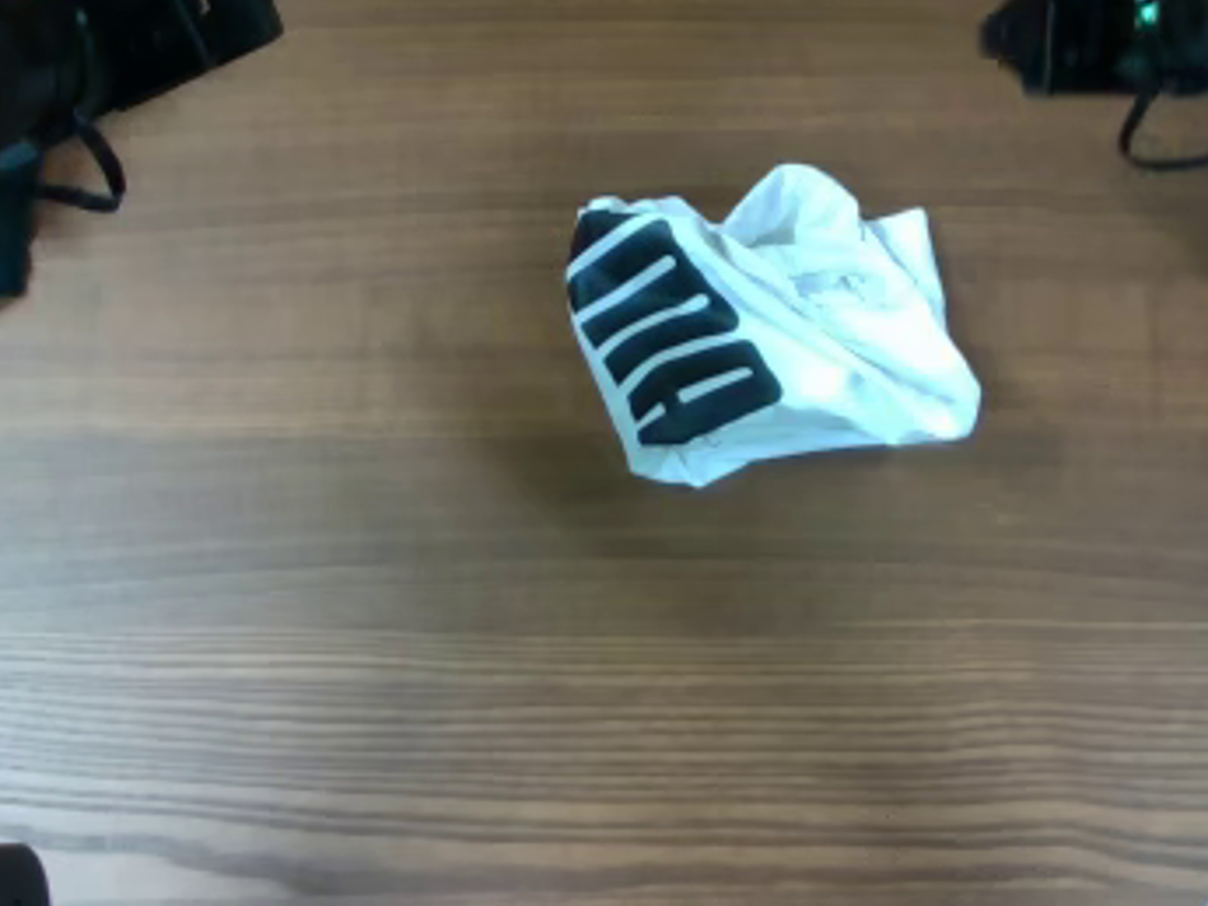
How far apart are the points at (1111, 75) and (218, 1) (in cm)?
41.3
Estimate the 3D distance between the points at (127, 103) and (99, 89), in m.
0.03
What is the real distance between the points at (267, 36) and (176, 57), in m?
0.04
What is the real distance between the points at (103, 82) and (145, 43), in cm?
2.7
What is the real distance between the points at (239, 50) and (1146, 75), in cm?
41.0
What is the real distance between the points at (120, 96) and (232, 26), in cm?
5.1
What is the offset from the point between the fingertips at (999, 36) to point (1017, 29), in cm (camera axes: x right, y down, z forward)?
0.8, -0.2, -0.4
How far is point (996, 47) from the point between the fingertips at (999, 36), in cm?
1.8
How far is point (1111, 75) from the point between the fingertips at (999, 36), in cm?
10.5
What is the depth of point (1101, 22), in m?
0.74
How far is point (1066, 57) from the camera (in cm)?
74.5
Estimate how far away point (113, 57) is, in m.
0.59
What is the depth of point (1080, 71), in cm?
75.1
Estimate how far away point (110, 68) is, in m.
0.59
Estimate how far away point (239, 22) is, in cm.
61.4
